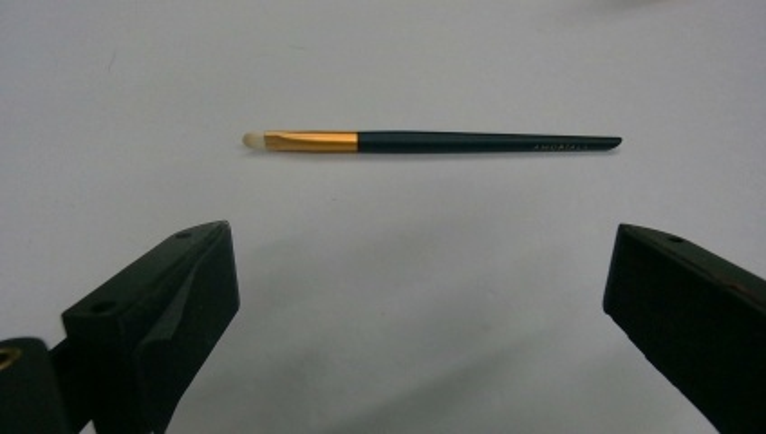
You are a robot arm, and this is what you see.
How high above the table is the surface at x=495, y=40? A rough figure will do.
0.00 meters

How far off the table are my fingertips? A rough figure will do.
0.02 meters

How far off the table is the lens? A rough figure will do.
0.12 meters

